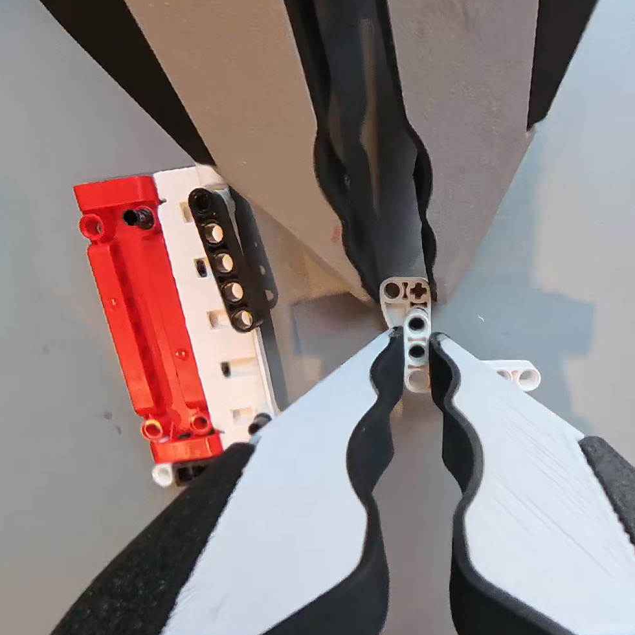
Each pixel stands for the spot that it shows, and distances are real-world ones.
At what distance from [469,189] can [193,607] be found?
0.313 ft

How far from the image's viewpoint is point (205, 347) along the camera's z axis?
17.5cm

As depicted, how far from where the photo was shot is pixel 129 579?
73 millimetres

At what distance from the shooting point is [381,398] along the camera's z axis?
4.13 inches

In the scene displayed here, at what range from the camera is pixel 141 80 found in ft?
0.354

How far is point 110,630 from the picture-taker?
6.6cm

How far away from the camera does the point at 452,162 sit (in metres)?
0.111

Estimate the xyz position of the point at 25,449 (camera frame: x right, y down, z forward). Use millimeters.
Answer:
(-101, 50, 208)

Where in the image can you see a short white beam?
(417, 349)

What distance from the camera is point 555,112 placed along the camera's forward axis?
0.146 meters

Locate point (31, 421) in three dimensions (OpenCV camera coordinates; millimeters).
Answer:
(-97, 39, 205)

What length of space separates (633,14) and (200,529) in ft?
0.536

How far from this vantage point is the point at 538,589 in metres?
0.060
